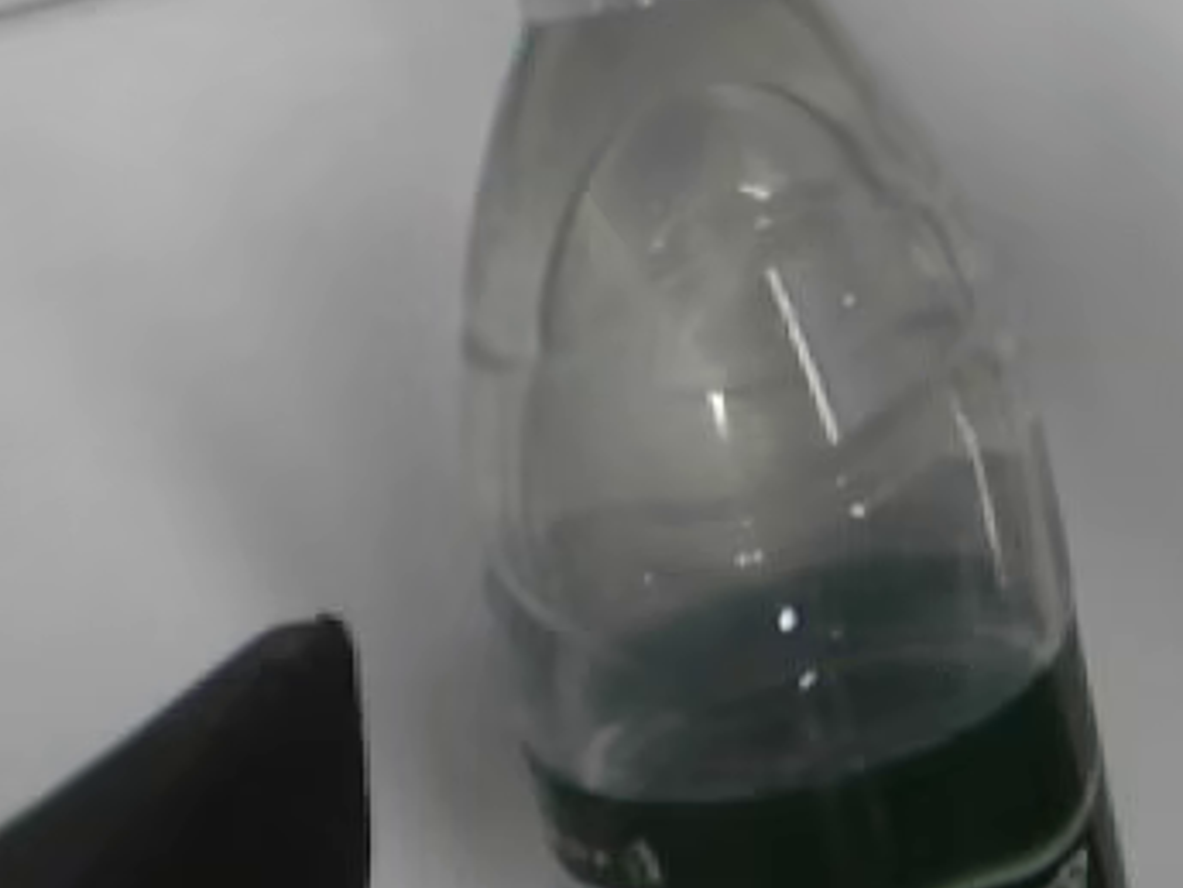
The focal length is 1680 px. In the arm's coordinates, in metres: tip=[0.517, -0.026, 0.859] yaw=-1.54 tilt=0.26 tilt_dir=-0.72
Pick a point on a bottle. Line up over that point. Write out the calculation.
Bottle: at (776, 560)
Going straight down, the gripper lands at: (776, 621)
Gap right in the picture ≈ 0.000 m
Gap up in the picture ≈ 0.005 m
Picture right, in the arm's axes = (cos(yaw), sin(yaw)) = (cos(-1.54), sin(-1.54)) = (0.031, -1.000)
Picture up, in the arm's axes = (-sin(yaw), cos(yaw)) = (1.000, 0.031)
Move = gap right × picture right + gap up × picture up = 0.000 × (0.031, -1.000) + 0.005 × (1.000, 0.031) = (0.005, 0.000) m
Goal = tip + move = (0.517, -0.026) + (0.005, 0.000) = (0.522, -0.026) m
Distance to move = √(0.005² + 0.000²) = 0.005 m
Lined up already (within 0.02 m)? 0.005 < 0.02, so yes
